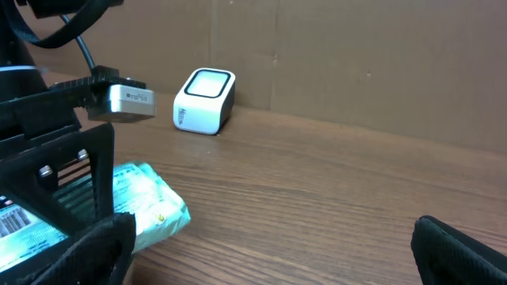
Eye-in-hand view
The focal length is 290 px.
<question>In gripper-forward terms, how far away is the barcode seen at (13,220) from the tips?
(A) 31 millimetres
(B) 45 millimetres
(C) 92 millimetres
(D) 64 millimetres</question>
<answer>(D) 64 millimetres</answer>
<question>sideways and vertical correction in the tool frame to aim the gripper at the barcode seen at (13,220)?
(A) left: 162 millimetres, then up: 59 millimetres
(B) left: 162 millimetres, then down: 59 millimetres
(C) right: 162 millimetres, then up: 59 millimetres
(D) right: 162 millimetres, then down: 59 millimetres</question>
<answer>(B) left: 162 millimetres, then down: 59 millimetres</answer>
